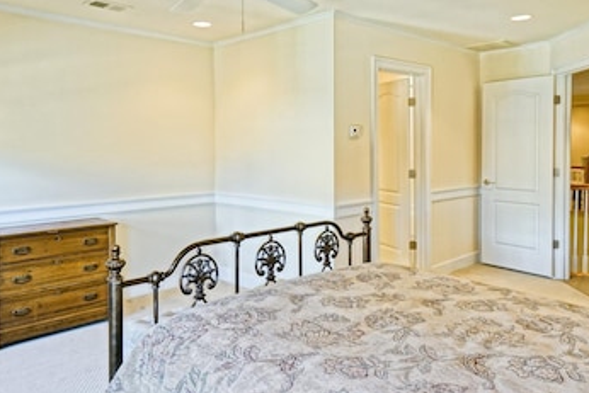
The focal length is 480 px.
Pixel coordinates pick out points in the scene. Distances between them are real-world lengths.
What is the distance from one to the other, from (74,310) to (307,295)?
2339mm

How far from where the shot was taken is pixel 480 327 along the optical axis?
1.73 m

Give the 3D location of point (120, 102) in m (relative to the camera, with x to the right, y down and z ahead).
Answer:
(-1.55, -0.84, 4.20)

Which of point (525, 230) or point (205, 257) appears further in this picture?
point (525, 230)

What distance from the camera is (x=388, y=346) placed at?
157 cm

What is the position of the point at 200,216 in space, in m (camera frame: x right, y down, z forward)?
(-0.95, 0.19, 4.84)

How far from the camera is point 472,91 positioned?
205 inches

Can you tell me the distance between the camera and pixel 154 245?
451 cm

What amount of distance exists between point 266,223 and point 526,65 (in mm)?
3163

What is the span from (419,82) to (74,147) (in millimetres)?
3262

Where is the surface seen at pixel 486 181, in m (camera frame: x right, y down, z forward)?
(2.11, -0.18, 5.26)

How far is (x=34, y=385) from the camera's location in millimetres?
2847

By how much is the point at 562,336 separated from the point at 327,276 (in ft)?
3.38

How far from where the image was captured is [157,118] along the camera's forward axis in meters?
4.45

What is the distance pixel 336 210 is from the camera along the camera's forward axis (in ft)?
12.6

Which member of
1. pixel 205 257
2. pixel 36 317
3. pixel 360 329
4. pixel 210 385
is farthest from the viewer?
pixel 36 317

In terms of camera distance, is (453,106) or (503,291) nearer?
(503,291)

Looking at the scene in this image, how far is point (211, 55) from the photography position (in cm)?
476

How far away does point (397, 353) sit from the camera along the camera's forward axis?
1.52 metres

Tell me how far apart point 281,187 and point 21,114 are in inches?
84.8

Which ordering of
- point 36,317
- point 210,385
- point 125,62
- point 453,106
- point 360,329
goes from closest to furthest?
1. point 210,385
2. point 360,329
3. point 36,317
4. point 125,62
5. point 453,106

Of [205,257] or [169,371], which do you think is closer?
[169,371]

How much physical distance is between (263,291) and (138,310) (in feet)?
7.53
